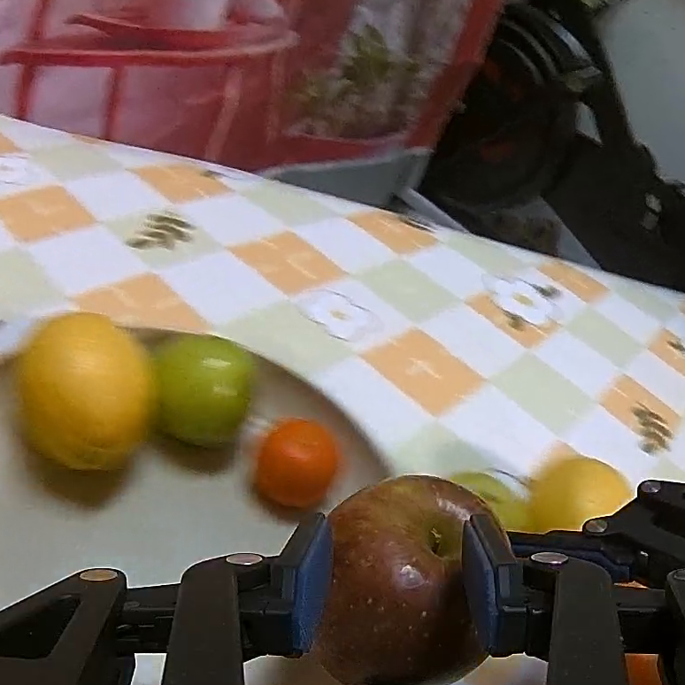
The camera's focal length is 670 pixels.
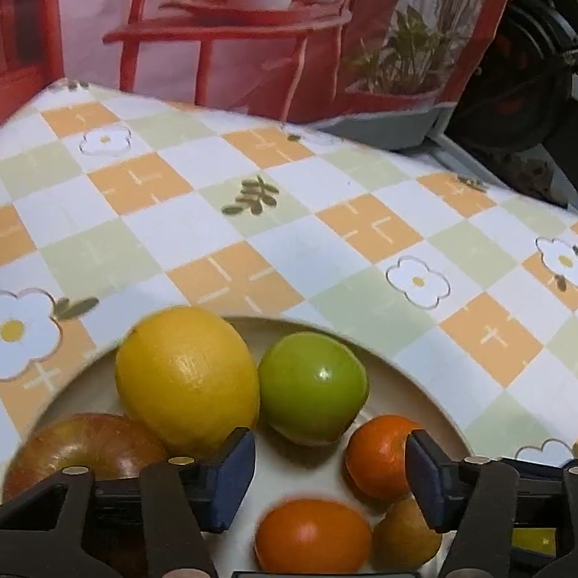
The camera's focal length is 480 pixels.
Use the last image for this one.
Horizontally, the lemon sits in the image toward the left.
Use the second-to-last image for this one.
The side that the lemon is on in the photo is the left.
